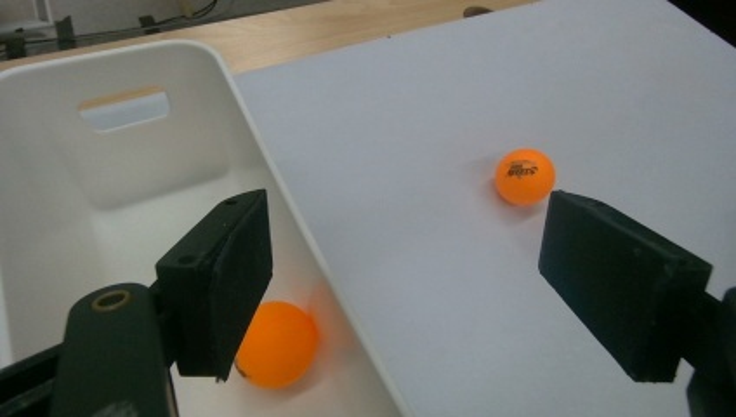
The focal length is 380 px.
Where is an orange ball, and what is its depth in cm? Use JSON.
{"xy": [525, 176], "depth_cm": 25.3}
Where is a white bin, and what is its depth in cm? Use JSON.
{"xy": [105, 183], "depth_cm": 21.9}
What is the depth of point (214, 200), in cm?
24.6
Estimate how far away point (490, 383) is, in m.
0.21
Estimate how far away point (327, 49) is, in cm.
38.0
